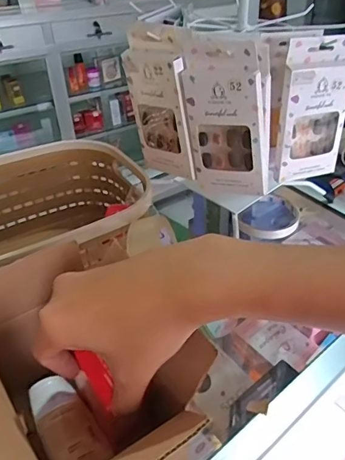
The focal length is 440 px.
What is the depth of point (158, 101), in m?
0.422
